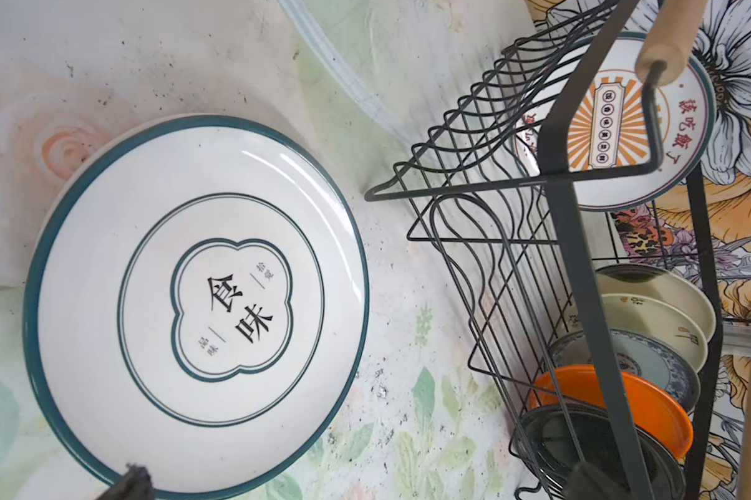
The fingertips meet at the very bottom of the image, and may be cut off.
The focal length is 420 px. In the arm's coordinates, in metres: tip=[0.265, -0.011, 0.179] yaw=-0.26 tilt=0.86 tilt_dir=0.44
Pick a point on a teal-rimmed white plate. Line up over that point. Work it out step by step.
Teal-rimmed white plate: pixel (198, 294)
Spot straight below the gripper: (159, 379)
Error right in the picture ≈ 0.018 m
Error up in the picture ≈ 0.037 m
Picture right, in the arm's axes = (cos(yaw), sin(yaw)) = (cos(-0.26), sin(-0.26)) = (0.966, -0.257)
Picture up, in the arm's axes = (-sin(yaw), cos(yaw)) = (0.257, 0.966)
Move = error right × picture right + error up × picture up = 0.018 × (0.966, -0.257) + 0.037 × (0.257, 0.966) = (0.027, 0.031) m
Goal = tip + move = (0.265, -0.011) + (0.027, 0.031) = (0.292, 0.020) m
Distance to move = √(0.027² + 0.031²) = 0.041 m
Lined up to begin with (within 0.02 m)? 0.041 ≥ 0.02, so no
